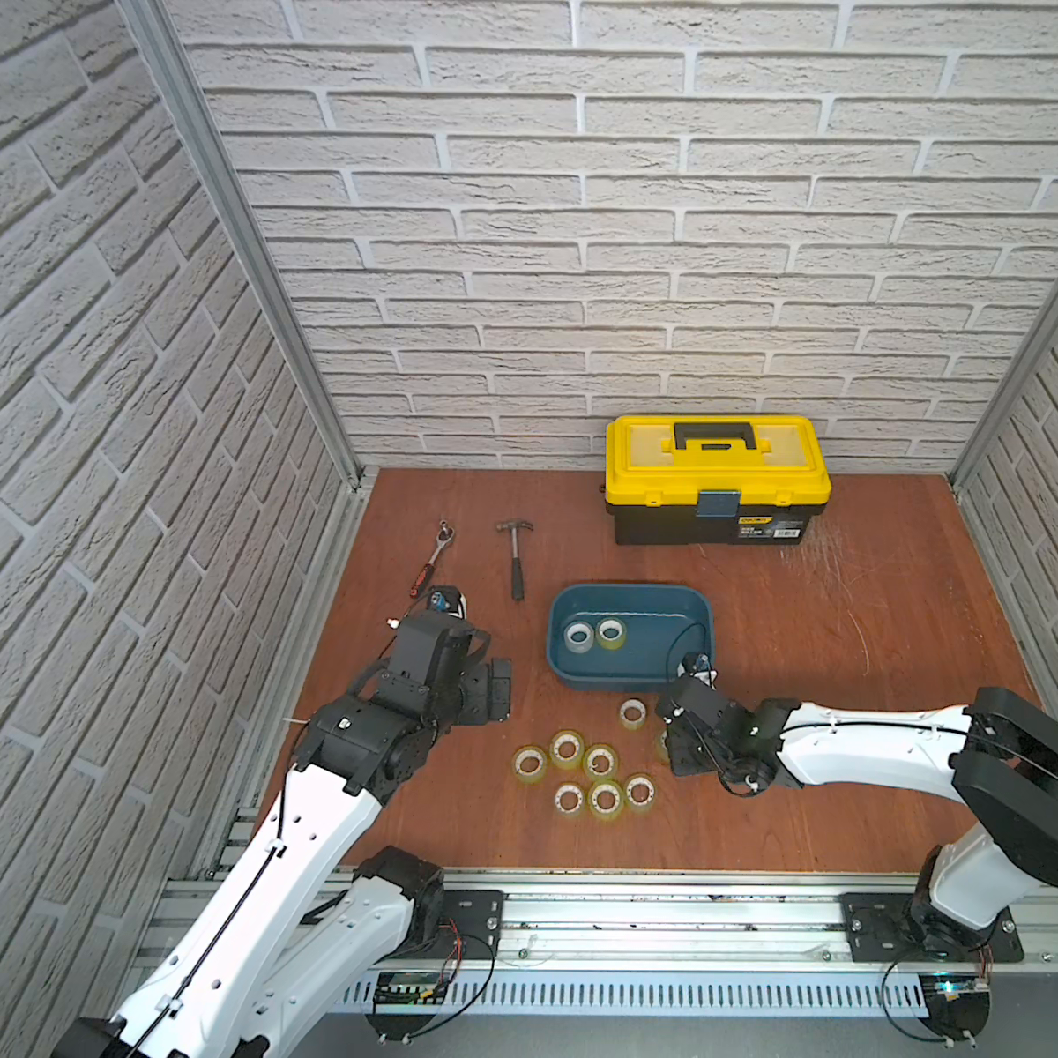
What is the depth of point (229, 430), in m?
0.89
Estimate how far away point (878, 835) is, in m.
0.83
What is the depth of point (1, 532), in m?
0.56
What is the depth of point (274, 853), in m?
0.45
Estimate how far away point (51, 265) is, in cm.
59.8
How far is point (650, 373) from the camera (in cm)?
110.0
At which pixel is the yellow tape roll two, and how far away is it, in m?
(528, 763), 0.874 m
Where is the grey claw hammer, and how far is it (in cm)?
(515, 527), 114.0 cm
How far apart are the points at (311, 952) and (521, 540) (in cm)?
69.0
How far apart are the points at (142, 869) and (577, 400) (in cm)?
88.7
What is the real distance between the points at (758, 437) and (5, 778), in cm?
97.9
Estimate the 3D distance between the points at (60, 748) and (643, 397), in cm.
90.3
